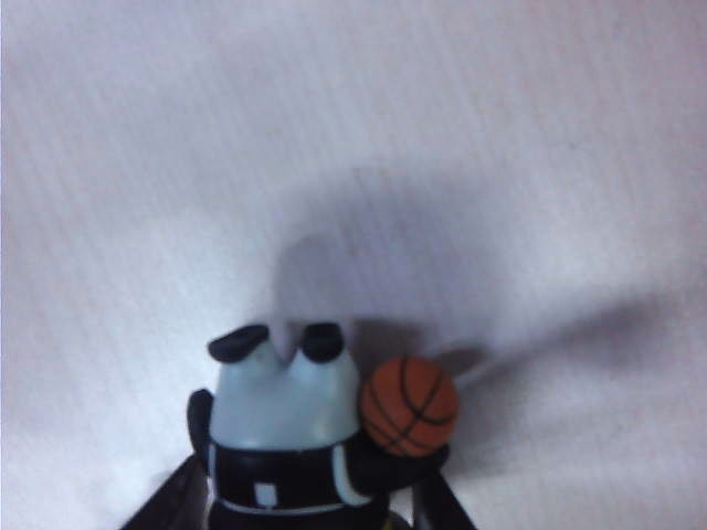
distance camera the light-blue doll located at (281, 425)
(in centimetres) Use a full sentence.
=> Relative to the camera, the light-blue doll located at (281, 425) sits at a depth of 7.8cm.
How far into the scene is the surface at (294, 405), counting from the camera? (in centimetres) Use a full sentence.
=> From where the picture was taken, the surface at (294, 405) is about 7.9cm away.
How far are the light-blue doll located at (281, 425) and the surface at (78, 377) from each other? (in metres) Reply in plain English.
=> Straight-line distance, the light-blue doll located at (281, 425) to the surface at (78, 377): 0.058m.
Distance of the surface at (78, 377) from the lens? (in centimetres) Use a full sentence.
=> Looking through the camera, the surface at (78, 377) is about 11.0cm away.
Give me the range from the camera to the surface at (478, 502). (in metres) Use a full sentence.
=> The surface at (478, 502) has a depth from the camera of 0.108m.
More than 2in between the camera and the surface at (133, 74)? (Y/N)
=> Y
